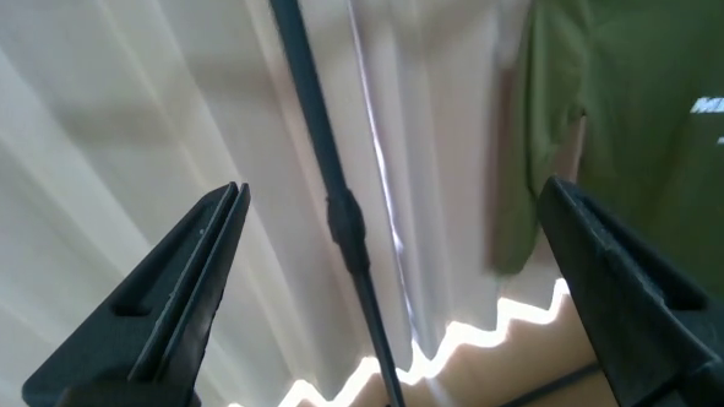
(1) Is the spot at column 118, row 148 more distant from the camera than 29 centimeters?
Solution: yes
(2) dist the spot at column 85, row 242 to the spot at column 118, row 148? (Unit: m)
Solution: 0.148 meters
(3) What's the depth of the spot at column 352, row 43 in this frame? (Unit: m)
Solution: 0.475 meters
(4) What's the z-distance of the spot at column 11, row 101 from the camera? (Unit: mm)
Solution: 414 millimeters
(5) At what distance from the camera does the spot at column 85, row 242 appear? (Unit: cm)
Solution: 52.9 centimeters
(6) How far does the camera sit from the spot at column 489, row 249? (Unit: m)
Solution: 0.775 meters
